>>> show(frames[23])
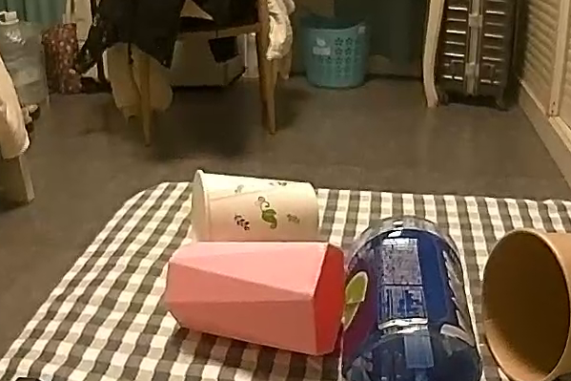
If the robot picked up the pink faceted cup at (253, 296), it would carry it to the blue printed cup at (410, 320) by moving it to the right in the frame.
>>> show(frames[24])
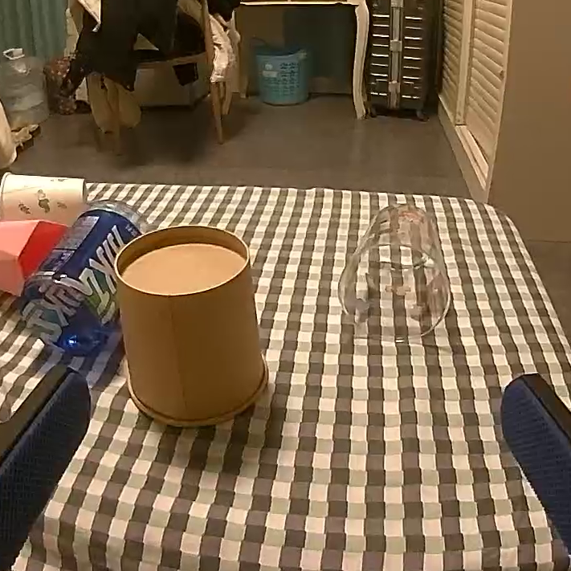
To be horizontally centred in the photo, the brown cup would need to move right.
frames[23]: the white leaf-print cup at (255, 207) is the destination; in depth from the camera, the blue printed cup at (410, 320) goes farther
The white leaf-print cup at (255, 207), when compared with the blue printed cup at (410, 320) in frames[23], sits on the left.
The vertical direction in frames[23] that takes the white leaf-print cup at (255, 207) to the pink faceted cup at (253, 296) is down.
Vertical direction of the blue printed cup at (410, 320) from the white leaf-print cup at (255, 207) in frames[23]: down
